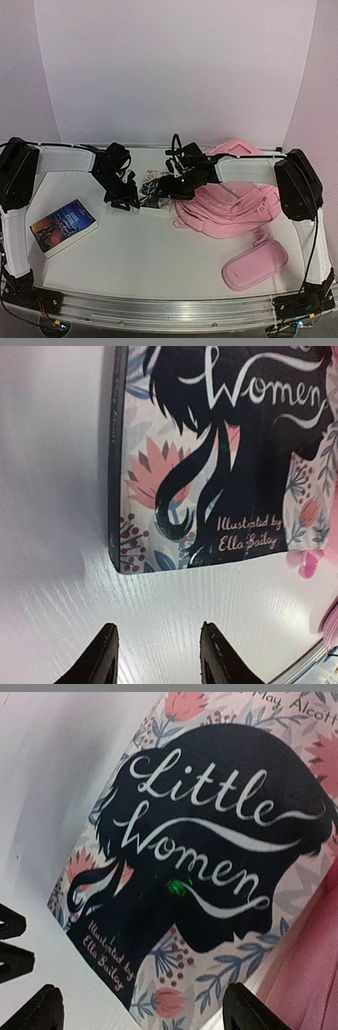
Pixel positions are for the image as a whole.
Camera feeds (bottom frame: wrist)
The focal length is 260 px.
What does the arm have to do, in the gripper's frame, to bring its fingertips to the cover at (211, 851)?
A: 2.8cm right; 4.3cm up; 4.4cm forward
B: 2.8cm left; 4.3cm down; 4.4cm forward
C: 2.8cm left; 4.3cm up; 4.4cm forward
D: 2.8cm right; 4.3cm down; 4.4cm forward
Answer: A
